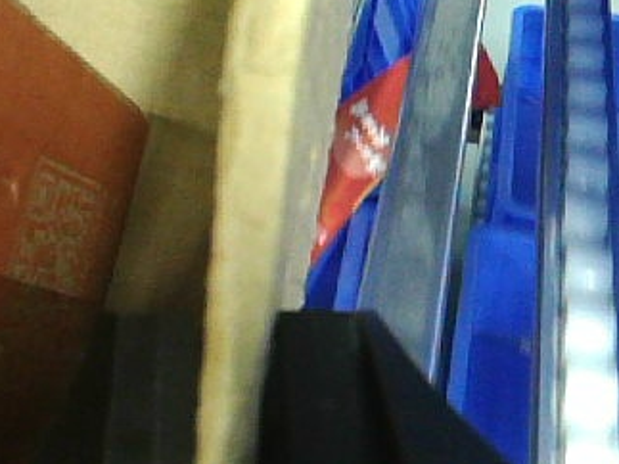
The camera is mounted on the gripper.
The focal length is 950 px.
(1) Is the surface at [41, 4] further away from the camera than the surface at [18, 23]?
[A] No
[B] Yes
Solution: [B] Yes
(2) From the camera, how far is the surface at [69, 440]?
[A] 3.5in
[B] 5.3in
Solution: [A] 3.5in
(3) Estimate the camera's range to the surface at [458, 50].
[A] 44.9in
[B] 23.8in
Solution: [B] 23.8in
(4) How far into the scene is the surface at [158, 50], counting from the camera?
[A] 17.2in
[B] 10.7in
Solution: [B] 10.7in
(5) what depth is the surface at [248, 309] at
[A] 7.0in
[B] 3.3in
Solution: [B] 3.3in
